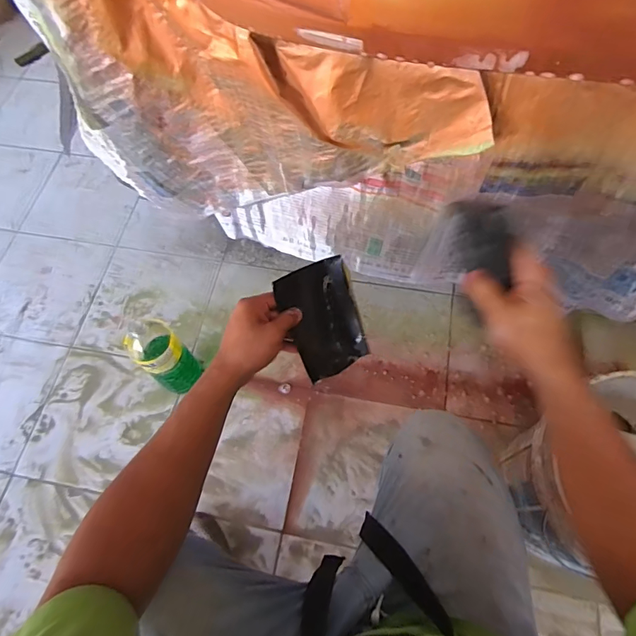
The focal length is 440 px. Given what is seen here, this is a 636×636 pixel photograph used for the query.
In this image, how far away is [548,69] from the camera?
35.0cm

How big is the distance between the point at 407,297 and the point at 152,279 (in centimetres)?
67.6

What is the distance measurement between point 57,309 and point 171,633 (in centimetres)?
95.0

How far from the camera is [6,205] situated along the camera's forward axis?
1305 millimetres

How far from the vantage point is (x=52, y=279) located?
1198mm

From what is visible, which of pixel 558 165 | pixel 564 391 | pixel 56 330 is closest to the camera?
pixel 564 391

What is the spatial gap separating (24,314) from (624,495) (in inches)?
51.07

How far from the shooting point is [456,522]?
1.867 ft

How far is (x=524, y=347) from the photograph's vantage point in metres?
0.41

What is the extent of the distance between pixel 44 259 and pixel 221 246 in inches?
19.86

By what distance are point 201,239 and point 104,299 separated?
300 mm

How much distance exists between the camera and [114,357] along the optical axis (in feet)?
3.57

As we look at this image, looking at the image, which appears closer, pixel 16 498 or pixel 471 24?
pixel 471 24

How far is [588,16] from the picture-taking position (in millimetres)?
313

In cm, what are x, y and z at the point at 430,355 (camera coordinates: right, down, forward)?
(26.9, 9.0, 104.7)

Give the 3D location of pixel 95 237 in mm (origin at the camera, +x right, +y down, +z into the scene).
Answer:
(-633, -228, 1248)

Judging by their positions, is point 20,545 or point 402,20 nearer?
point 402,20

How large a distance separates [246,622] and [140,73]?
60.9 centimetres

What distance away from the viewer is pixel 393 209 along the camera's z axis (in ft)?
1.95

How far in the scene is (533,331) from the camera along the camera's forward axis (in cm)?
40.9

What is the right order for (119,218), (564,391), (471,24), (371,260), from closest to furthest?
1. (471,24)
2. (564,391)
3. (371,260)
4. (119,218)

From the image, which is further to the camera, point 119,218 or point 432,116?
point 119,218

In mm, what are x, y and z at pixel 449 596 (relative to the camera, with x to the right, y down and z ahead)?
(159, 335, 529)
